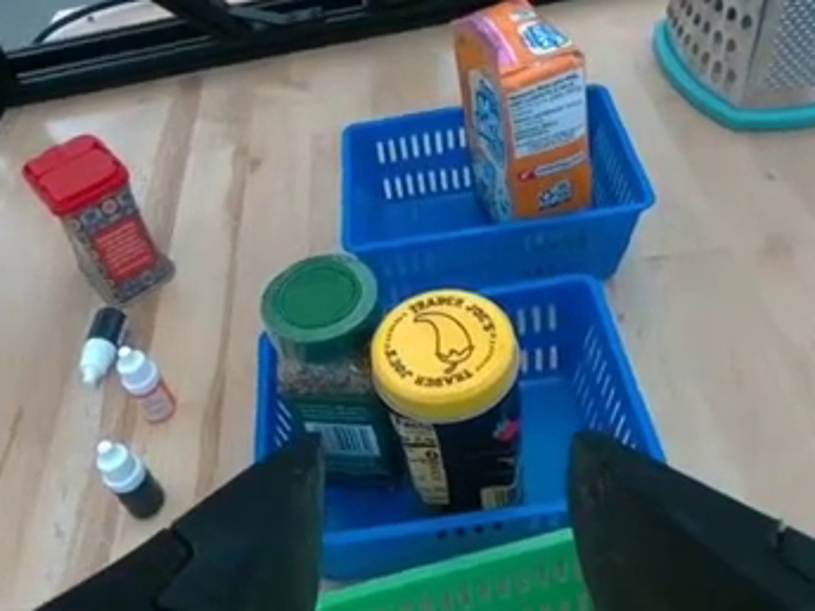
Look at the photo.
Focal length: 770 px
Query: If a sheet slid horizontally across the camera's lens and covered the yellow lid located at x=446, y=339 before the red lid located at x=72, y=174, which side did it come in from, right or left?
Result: right
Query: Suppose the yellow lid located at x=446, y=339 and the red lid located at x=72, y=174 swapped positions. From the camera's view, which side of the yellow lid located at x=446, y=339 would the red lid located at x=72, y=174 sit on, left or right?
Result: right
